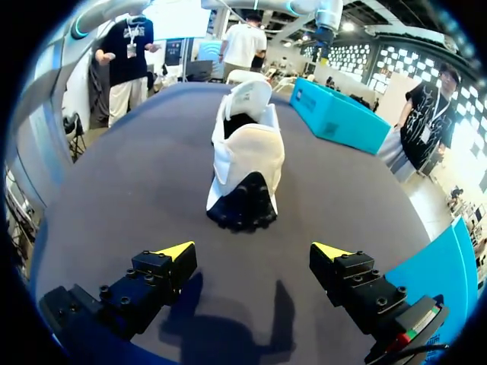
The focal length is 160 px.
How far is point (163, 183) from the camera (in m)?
0.218
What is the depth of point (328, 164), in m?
0.347
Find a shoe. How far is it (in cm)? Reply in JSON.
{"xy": [246, 137], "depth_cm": 13.3}
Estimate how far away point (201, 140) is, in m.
0.316
